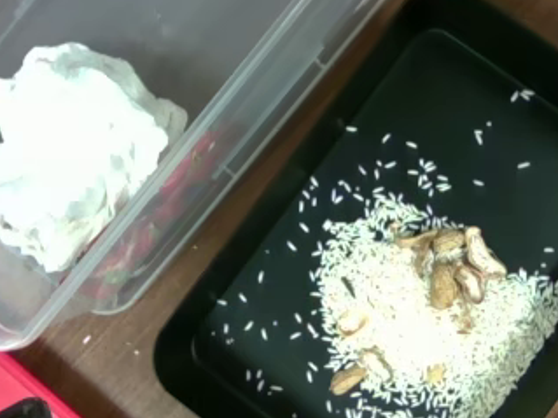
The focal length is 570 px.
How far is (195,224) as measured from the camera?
34.5 centimetres

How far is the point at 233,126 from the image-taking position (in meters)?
0.290

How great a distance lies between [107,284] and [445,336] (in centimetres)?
18.9

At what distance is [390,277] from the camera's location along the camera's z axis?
0.325 meters

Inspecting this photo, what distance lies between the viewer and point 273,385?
0.332 meters

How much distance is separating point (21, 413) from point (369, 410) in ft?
0.871

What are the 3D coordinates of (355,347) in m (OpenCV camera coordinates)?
(0.045, 0.080, 0.326)

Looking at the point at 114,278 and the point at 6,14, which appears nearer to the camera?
the point at 114,278

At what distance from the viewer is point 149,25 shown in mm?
359

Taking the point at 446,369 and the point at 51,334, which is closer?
the point at 446,369

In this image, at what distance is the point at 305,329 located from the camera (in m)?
0.332

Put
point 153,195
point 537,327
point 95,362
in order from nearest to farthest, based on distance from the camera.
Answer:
point 153,195 → point 537,327 → point 95,362

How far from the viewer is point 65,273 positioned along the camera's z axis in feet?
1.127

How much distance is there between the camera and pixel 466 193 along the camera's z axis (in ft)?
1.063

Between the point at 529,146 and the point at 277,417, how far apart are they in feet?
0.710

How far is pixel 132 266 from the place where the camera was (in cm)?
32.3

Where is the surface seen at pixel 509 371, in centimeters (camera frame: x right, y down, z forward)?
(13.2, 9.3, 31.2)

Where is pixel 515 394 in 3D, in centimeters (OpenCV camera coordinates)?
(13.5, 10.6, 31.0)

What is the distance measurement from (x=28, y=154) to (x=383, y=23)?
0.218 metres

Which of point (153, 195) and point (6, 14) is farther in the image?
point (6, 14)

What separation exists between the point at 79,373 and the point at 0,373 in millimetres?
49

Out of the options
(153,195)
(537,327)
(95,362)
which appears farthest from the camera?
(95,362)

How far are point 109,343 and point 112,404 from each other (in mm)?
37
